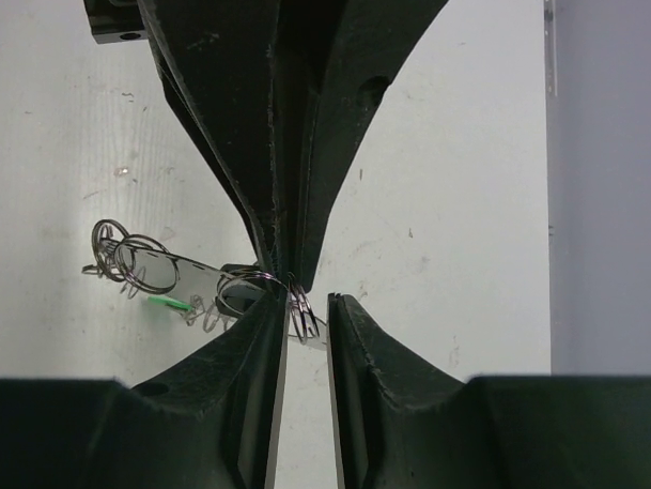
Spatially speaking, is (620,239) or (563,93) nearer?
(620,239)

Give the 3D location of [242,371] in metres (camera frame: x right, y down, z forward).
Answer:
(-0.015, 0.022, 0.081)

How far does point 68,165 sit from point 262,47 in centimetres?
31.3

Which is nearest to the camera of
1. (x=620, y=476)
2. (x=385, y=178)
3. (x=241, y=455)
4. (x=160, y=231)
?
(x=620, y=476)

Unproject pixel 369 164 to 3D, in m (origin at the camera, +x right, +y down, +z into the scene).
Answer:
(0.047, -0.086, 0.501)

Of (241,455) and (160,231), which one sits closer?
(241,455)

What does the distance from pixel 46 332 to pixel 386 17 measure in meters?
0.332

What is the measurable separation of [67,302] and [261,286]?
0.251 meters

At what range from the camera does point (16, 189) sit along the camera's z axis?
12.42 inches

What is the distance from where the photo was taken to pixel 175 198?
37.9 centimetres

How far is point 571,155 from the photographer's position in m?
0.719

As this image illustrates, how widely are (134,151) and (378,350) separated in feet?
1.077

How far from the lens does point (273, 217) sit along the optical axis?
0.393 ft

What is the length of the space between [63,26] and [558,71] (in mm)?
710

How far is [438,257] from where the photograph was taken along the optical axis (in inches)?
21.76

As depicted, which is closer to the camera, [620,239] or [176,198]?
[176,198]

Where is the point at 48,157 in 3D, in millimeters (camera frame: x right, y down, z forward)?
(-200, -63, 328)

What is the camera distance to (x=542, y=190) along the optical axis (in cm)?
68.9

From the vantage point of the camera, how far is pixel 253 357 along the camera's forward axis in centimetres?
9.1

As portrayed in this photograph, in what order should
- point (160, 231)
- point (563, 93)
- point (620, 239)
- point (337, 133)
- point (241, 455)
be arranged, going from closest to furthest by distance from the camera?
point (241, 455), point (337, 133), point (160, 231), point (620, 239), point (563, 93)

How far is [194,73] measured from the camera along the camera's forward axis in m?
0.080

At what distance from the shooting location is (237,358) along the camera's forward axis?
0.088 meters

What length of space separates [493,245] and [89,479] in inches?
24.76
